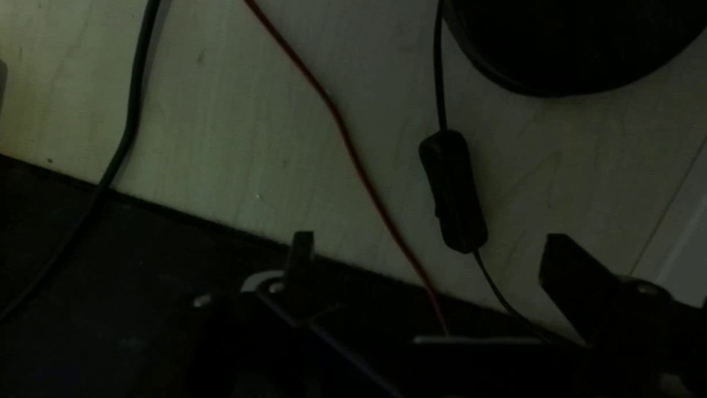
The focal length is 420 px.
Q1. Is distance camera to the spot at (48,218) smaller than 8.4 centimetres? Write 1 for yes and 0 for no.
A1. 0

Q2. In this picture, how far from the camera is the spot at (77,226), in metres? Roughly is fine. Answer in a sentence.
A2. Along the camera's viewing axis, the spot at (77,226) is 0.21 metres out.

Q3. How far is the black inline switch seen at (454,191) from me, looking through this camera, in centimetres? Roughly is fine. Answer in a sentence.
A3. Seen from the camera, the black inline switch seen at (454,191) lies at a depth of 19 centimetres.

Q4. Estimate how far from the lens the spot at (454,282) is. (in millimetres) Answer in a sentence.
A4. The z-distance from the camera to the spot at (454,282) is 224 millimetres.

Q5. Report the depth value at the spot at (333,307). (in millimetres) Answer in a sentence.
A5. The spot at (333,307) lies at roughly 99 millimetres from the camera.

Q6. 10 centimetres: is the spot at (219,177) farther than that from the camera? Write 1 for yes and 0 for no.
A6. 1

